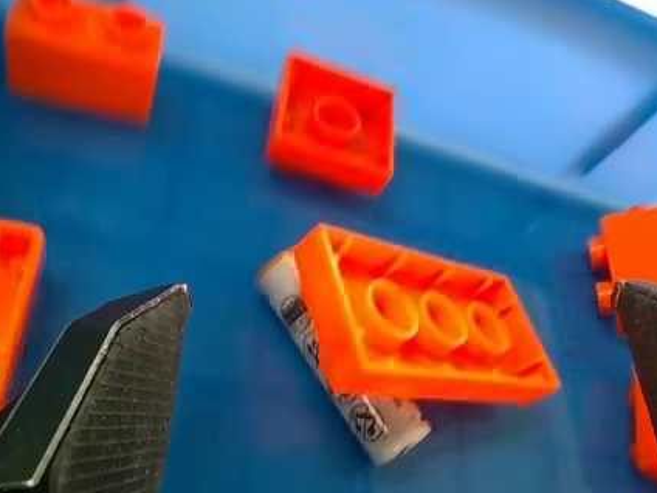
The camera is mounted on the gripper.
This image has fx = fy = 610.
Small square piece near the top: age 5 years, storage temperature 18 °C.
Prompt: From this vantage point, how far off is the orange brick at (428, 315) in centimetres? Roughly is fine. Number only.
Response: 15

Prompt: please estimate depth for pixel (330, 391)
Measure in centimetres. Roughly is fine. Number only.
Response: 15

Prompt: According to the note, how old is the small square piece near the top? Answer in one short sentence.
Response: The small square piece is 5 years old.

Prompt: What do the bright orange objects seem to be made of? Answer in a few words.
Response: Hard, shiny plastic

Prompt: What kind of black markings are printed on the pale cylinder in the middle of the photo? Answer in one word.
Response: Symbols

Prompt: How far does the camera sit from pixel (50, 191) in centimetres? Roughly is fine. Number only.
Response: 15

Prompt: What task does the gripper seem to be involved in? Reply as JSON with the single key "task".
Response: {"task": "picking up toy bricks"}

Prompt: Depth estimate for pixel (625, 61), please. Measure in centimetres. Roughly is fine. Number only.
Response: 19

